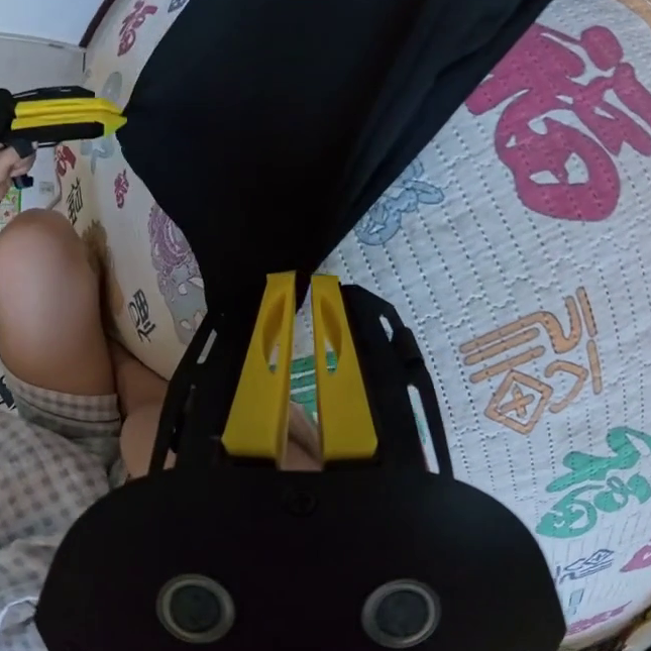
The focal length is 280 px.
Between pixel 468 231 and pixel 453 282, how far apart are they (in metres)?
0.03

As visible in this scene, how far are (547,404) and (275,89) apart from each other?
317 millimetres

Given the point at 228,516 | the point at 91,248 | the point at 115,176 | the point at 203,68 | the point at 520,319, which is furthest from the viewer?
the point at 91,248

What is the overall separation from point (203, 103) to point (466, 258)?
28.1cm

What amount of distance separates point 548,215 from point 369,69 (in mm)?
159

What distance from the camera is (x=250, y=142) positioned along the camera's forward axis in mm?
202

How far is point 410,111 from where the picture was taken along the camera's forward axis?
5.67 inches

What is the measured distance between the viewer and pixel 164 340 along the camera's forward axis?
34.1 centimetres

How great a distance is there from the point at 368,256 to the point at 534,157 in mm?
132

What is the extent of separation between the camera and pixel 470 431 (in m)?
0.18

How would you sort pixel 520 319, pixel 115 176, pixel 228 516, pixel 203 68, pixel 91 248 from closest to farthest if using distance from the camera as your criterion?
1. pixel 228 516
2. pixel 520 319
3. pixel 203 68
4. pixel 115 176
5. pixel 91 248

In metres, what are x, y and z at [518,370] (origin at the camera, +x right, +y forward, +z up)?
(0.127, 0.163, -0.034)

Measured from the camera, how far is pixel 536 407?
16.1 centimetres

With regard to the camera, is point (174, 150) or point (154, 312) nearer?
point (174, 150)

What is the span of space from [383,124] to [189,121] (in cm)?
20.9

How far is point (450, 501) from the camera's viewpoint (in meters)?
0.05

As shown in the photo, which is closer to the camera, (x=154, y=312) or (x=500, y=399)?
(x=500, y=399)

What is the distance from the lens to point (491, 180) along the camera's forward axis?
14.6 cm

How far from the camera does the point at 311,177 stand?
193mm

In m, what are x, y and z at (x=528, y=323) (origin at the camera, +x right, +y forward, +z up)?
(0.130, 0.156, -0.003)

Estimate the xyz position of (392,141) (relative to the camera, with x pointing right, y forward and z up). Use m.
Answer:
(0.045, 0.155, 0.117)

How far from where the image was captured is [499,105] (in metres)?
0.12

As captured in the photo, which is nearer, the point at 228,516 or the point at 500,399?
the point at 228,516
